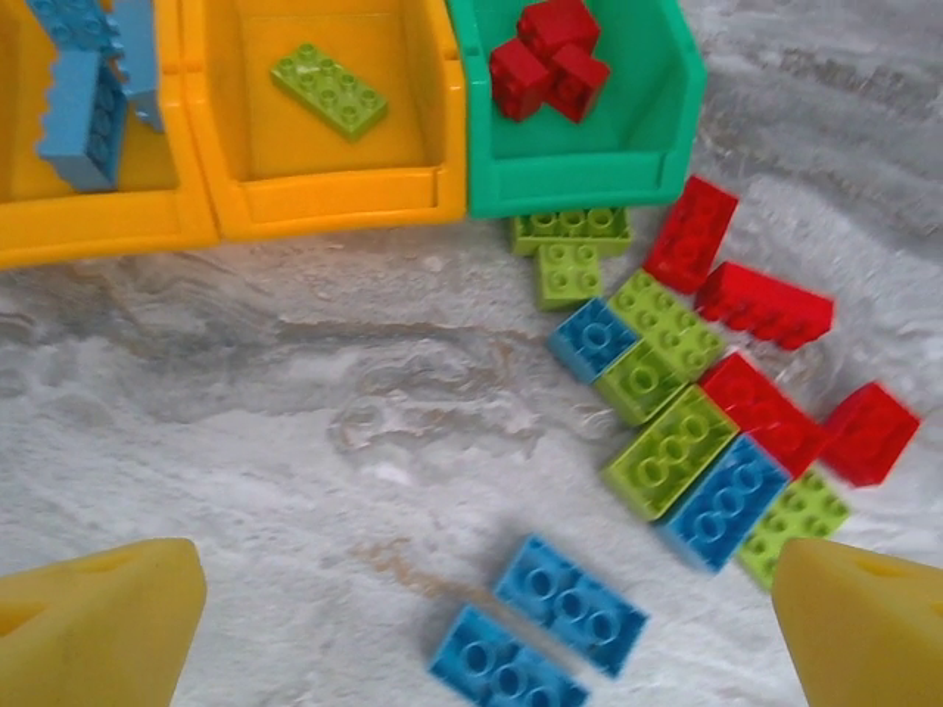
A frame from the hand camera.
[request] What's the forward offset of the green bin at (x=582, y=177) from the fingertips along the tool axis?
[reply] 24.2 cm.
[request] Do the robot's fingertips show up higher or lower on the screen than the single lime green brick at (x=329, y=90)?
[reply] In the image, the robot's fingertips appear lower than the single lime green brick at (x=329, y=90).
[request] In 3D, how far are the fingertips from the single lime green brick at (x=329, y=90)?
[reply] approx 31.3 cm
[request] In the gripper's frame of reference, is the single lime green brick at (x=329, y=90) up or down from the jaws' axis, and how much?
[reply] Move the gripper 6.6 cm up.
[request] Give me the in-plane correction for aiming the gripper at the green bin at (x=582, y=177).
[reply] It needs 5.0 cm right and 2.5 cm up.
